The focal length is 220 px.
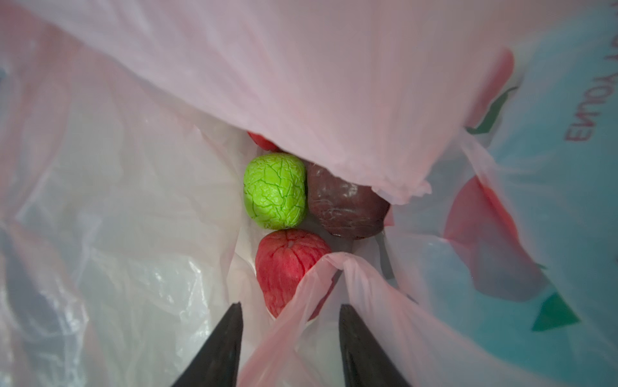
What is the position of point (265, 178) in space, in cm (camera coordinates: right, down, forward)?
(-2.9, -1.2, 19.9)

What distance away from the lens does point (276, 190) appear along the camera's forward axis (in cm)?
19.5

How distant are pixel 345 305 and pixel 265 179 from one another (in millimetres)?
132

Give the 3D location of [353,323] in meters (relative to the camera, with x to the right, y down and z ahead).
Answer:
(0.021, 0.045, 0.080)

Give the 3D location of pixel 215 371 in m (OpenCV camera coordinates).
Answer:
(-0.024, 0.049, 0.064)

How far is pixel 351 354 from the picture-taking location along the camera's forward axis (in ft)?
0.26

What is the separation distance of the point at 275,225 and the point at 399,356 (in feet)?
0.47

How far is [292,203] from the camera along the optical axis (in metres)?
0.20

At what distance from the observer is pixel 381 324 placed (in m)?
0.09

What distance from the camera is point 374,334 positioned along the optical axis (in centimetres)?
8.8

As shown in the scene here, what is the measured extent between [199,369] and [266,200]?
141 mm

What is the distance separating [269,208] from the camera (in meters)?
0.20

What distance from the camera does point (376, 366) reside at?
0.06 metres

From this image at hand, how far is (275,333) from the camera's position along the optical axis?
9.7 centimetres

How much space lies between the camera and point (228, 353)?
0.243ft
